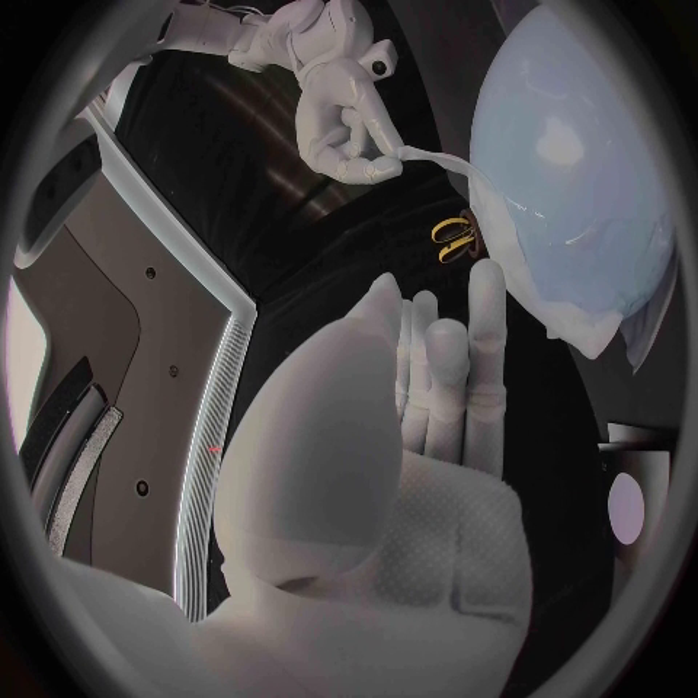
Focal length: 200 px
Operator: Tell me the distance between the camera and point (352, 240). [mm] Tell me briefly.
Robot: Estimated at 1220 mm.
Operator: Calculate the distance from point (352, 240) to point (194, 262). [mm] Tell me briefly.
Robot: Somewhere around 1171 mm.
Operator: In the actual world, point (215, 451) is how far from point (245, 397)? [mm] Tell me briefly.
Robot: About 379 mm, straight-line.
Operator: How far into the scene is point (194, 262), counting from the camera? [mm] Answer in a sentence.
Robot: It's 1122 mm away.
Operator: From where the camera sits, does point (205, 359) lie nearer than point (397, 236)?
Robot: Nope.
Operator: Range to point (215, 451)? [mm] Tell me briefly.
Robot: Maybe 1106 mm.
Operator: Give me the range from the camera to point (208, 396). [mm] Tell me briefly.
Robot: About 1136 mm.
